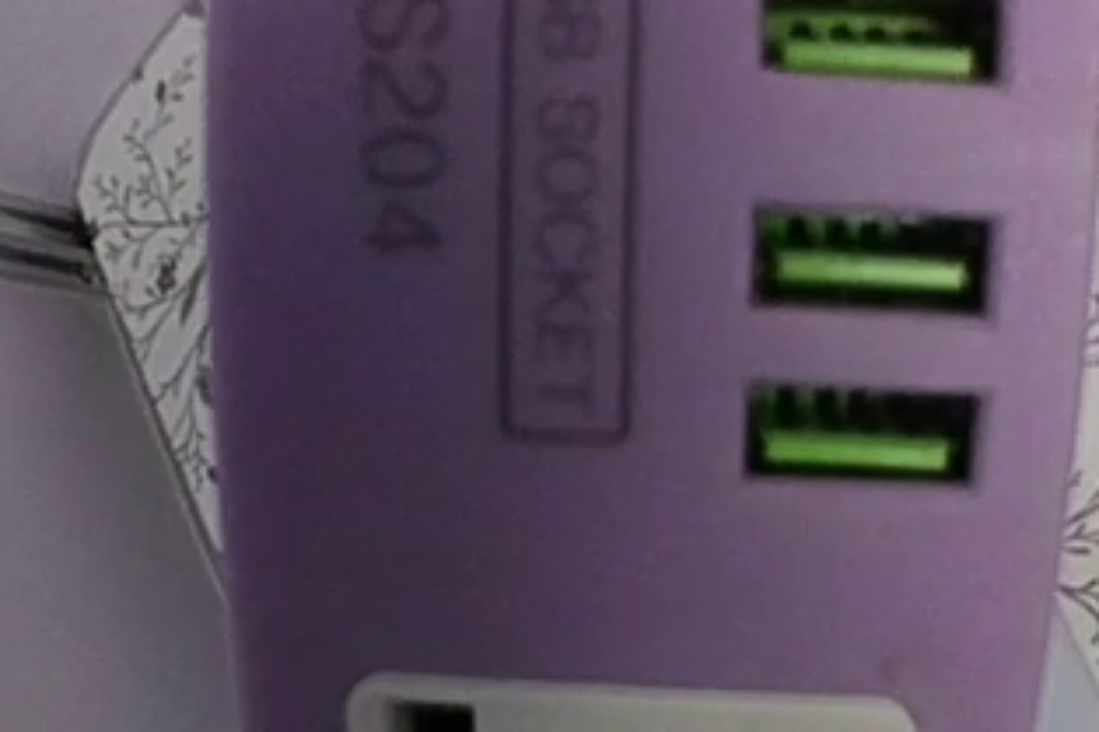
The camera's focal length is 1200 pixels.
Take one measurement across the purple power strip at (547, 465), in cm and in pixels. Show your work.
Physical span: about 4.8 cm
Endpoints: (225, 465), (1065, 465)
Span in the image = 1065 - 225 = 840 px
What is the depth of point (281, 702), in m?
0.070
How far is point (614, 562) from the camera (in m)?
0.066
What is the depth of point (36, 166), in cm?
53.9
